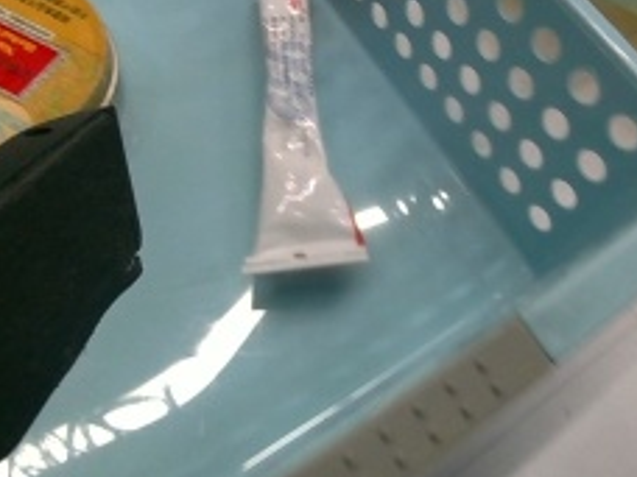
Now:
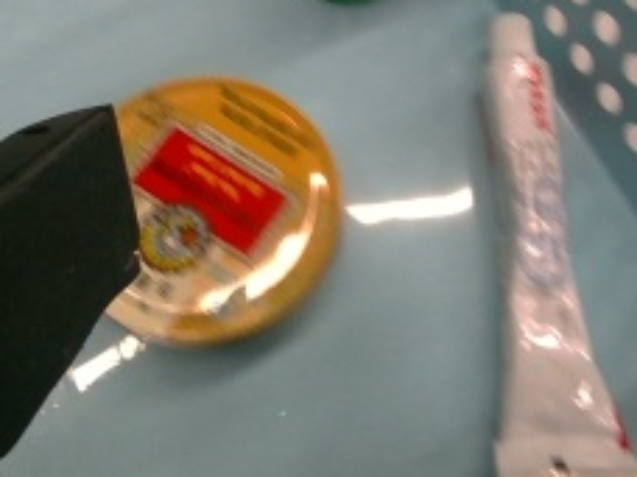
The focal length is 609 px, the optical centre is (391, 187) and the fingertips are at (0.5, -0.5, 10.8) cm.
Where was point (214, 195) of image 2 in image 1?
out of view
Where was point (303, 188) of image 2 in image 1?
[75, 46]
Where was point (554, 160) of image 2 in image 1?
[304, 29]
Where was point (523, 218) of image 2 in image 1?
[273, 70]
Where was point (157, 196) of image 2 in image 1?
out of view
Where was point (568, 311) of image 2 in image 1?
[309, 135]
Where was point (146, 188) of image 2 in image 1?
out of view
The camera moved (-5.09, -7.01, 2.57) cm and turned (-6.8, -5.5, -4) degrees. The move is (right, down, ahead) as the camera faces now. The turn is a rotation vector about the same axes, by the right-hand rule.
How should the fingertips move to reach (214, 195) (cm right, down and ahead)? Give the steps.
In image 1: out of view, so can't triangulate
Depth by eye: about 15.3 cm
Right of the camera = (x - centre x) * depth / focal length = (214 - 391) * 15.3 / 609 = -4.4 cm
Down from the camera = (y - centre y) * depth / focal length = (195 - 187) * 15.3 / 609 = 0.2 cm
Offset = (right, down, depth) - fingertips = (-4.4, 0.2, 15.3) - (0.5, -0.5, 10.8) = (-4.9, 0.7, 4.5) cm
If I closed now, would that point be between the fingertips? no
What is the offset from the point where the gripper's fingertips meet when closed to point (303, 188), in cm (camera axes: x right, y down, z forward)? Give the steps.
In image 1: (75, 46)
Lens distortion: small
With the camera's turn undone = (75, 46) rotated by (6.8, 5.5, 4) degrees = (149, -45)
Disparity in y = -45 - 188 = -233 px
Pixels from centre = -45 - 187 = -232 px
Depth = (focal length * move down - pixels from centre * move ahead) / disparity = (609 * (-7.01) - (-232) * 2.57) / (-233) = (-4269.09 - (-596.24)) / (-233) = -3672.85 / (-233) = 15.8 cm
Right of the camera = (x - centre x) * depth / focal length = (303 - 391) * 15.8 / 609 = -2.3 cm
Down from the camera = (y - centre y) * depth / focal length = (188 - 187) * 15.8 / 609 = 0.0 cm
Offset = (right, down, depth) - fingertips = (-2.3, 0.0, 15.8) - (0.5, -0.5, 10.8) = (-2.8, 0.5, 5.0) cm
If I closed now, would that point be between the fingertips? no
